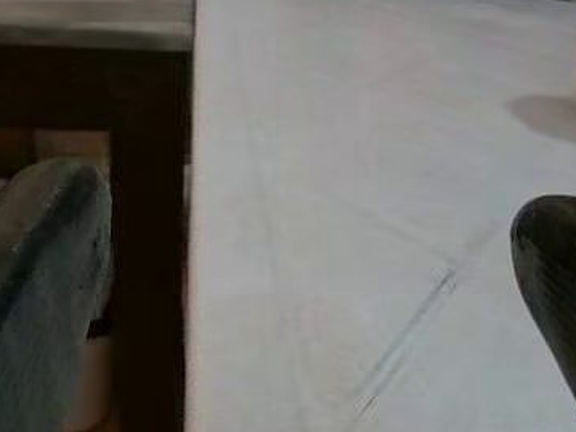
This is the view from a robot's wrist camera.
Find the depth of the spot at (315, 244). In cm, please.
Approximately 24.0 centimeters

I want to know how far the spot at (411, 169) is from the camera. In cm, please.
Approximately 30.1 centimeters

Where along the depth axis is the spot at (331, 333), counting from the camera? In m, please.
Approximately 0.199 meters

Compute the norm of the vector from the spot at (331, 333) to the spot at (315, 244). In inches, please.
Approximately 1.9 inches

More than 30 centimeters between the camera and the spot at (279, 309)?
No

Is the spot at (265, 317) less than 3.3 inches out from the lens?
No

